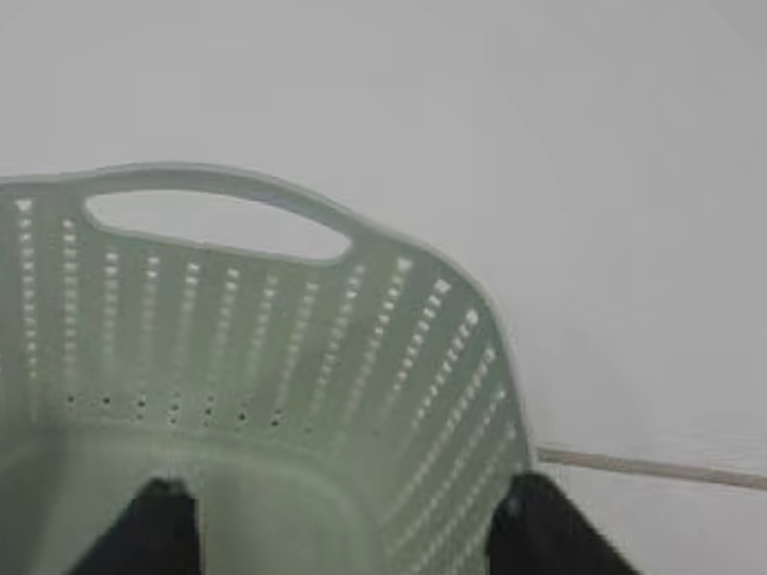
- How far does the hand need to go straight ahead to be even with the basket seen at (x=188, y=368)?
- Approximately 17.8 centimeters.
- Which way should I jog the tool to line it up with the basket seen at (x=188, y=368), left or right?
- Left.
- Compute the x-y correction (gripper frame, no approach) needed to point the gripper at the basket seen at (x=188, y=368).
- 4.0 centimeters to the left, then 8.1 centimeters down.
